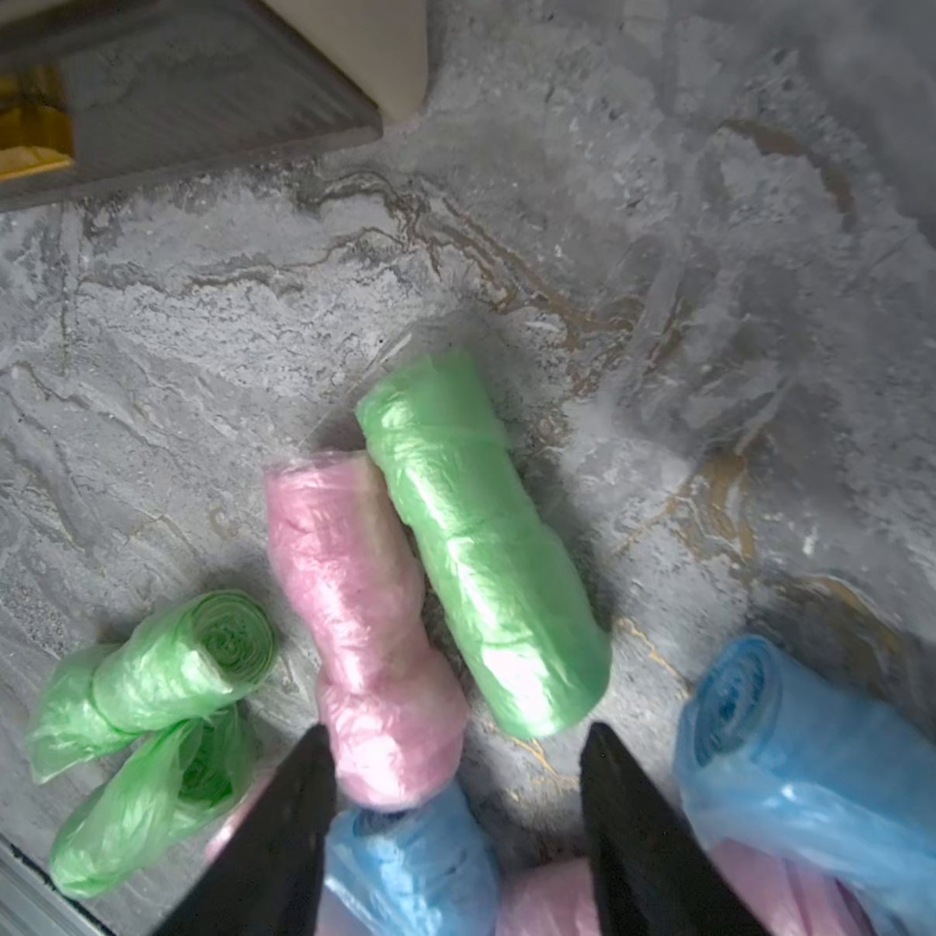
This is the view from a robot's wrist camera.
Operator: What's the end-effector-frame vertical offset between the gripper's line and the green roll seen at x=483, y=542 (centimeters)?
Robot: 0.7 centimeters up
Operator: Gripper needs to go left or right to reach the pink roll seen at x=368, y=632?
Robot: Left
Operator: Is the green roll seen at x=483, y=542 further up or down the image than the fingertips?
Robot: Up
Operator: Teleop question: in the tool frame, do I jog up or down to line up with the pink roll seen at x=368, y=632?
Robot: Down
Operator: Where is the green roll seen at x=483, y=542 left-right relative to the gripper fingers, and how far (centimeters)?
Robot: 0.5 centimeters to the right
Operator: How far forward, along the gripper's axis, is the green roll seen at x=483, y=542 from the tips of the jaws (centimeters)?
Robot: Roughly 5.2 centimeters
